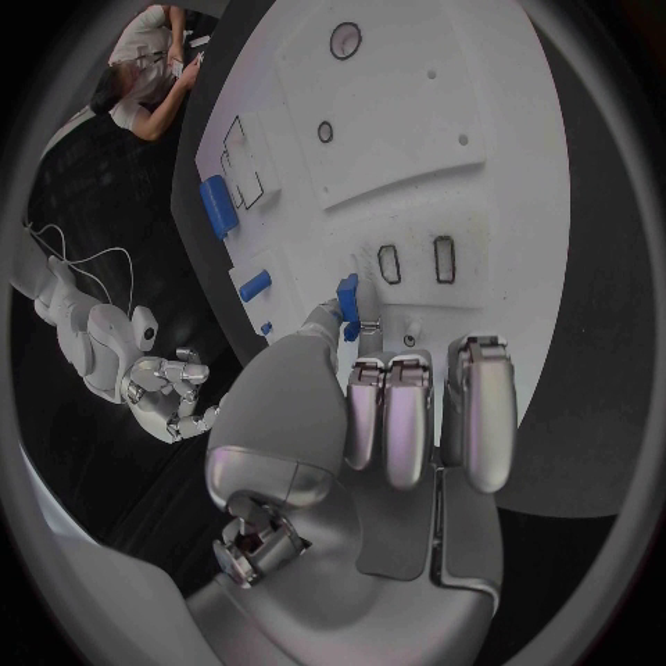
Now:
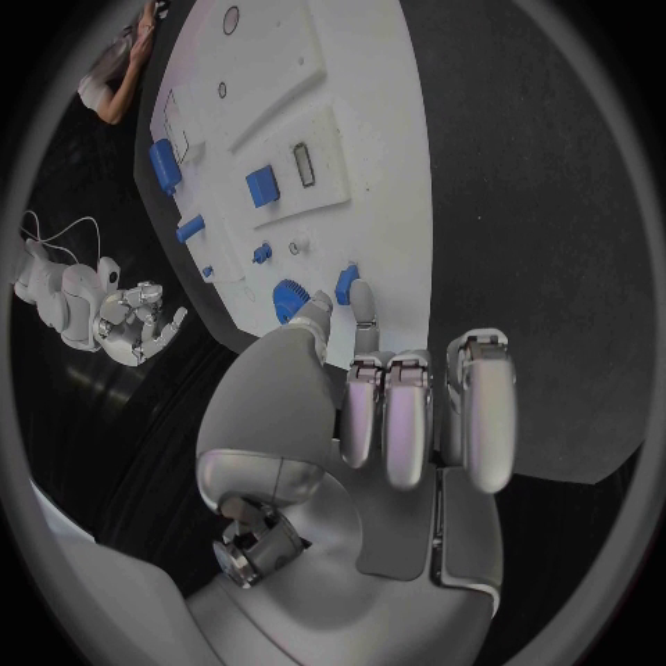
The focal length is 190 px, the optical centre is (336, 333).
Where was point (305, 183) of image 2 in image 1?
[441, 279]
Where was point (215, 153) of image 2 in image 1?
[296, 205]
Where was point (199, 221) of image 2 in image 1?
[264, 278]
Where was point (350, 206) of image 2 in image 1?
[483, 310]
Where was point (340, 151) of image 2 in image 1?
[486, 256]
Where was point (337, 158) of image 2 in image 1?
[484, 264]
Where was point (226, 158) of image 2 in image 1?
[315, 216]
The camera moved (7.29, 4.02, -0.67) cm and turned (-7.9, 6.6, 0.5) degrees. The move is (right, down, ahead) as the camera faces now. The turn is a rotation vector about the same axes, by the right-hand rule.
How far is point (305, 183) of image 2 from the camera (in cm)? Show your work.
In image 1: (441, 279)
Lens distortion: too large to triangulate
Depth ~ 11.3 cm
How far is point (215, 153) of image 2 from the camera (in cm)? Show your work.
In image 1: (296, 205)
Lens distortion: too large to triangulate
Depth ~ 13.8 cm
